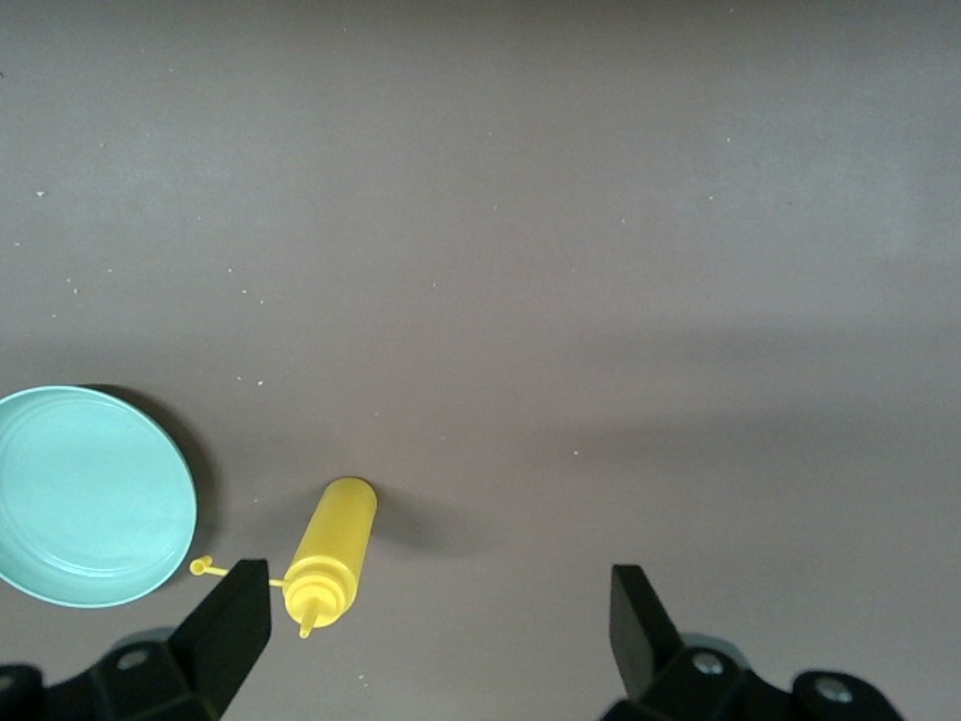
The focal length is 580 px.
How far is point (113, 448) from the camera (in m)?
0.491
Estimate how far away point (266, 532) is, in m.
0.516
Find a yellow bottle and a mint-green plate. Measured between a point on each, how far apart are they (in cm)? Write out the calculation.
Yellow bottle: pixel (322, 579), depth: about 36.5 cm
Mint-green plate: pixel (98, 502), depth: about 50.2 cm
Difference across the image: about 23.5 cm
Depth difference = 50.2 - 36.5 = 13.7 cm
Distance = sqrt(difference across the image^2 + depth difference^2) = sqrt(23.5^2 + 13.7^2) = 27.2 cm
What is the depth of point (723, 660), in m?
0.102
